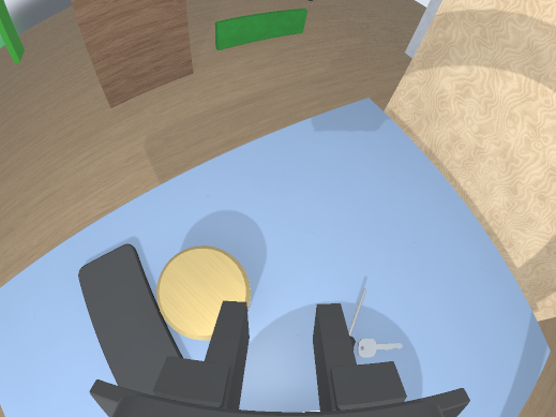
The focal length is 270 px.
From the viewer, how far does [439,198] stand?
0.33 m

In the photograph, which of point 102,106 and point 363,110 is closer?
point 363,110

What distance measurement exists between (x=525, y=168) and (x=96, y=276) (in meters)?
0.61

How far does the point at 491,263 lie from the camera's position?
0.29m

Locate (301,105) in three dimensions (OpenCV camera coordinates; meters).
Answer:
(0.118, -0.529, 1.294)

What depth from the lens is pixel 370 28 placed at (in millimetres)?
1955

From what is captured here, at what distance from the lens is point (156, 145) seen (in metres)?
1.09

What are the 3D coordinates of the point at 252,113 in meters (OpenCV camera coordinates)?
(-0.126, -0.462, 1.231)

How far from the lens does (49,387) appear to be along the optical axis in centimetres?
16.7

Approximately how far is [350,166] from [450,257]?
18.0 cm

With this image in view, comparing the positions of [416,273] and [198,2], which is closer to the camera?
[416,273]

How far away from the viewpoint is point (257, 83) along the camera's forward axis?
1.35 metres

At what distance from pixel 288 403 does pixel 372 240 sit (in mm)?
197

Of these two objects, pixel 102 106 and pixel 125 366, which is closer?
pixel 125 366

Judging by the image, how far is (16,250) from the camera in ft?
2.56

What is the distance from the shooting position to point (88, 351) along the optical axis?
19.8cm

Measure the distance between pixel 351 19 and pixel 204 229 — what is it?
260.0cm
